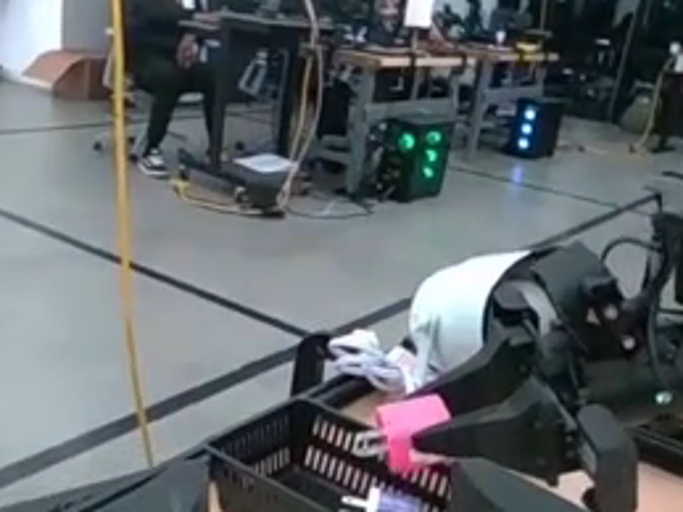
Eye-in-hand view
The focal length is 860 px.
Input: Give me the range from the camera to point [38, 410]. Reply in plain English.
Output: The camera sees point [38, 410] at a depth of 232 cm.
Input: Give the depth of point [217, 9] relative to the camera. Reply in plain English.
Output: Looking through the camera, point [217, 9] is about 470 cm away.
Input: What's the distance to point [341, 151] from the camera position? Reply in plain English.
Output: From the look of it, point [341, 151] is 529 cm from the camera.
